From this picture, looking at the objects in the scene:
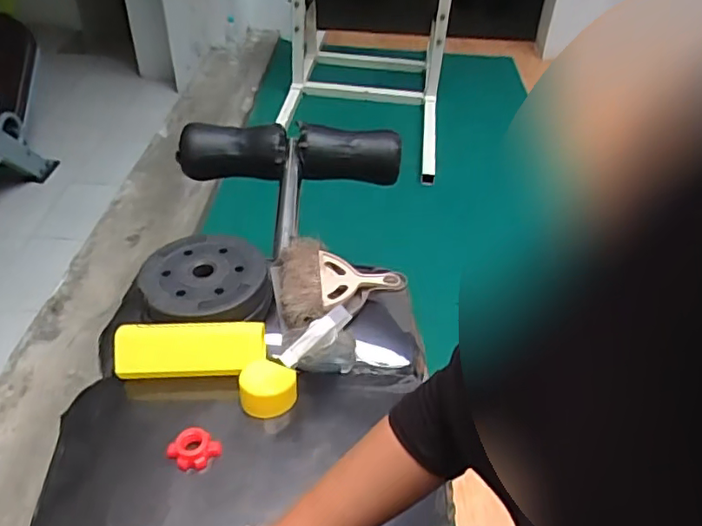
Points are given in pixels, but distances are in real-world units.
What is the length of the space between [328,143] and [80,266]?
97.6cm

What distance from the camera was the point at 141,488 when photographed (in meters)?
0.59

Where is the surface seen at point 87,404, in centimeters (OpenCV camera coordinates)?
(-32.3, 17.3, 70.5)

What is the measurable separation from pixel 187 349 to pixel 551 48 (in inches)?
87.17

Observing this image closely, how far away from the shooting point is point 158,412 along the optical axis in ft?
2.21

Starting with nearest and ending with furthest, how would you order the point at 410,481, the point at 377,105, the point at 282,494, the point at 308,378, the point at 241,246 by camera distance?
the point at 410,481 < the point at 282,494 < the point at 308,378 < the point at 241,246 < the point at 377,105

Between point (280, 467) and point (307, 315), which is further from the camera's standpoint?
point (307, 315)

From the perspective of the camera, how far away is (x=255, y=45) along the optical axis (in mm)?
2618

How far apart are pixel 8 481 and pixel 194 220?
923 millimetres

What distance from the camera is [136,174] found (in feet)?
6.80

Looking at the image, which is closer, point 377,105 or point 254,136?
point 254,136

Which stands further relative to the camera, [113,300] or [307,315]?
[113,300]

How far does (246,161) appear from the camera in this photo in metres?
1.26

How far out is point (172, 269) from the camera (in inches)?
31.64

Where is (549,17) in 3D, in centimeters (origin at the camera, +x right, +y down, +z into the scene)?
(80.7, -100.0, 237.6)

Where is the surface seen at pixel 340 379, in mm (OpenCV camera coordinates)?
(-14, 148, 737)

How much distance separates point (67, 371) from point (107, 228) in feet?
1.84

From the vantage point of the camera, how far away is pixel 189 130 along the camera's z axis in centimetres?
125.1

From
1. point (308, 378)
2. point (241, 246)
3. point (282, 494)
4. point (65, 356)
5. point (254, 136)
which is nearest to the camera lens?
point (282, 494)

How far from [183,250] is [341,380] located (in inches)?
11.62

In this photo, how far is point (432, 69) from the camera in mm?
2272

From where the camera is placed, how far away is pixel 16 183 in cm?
242.8

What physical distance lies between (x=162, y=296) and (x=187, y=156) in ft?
1.93
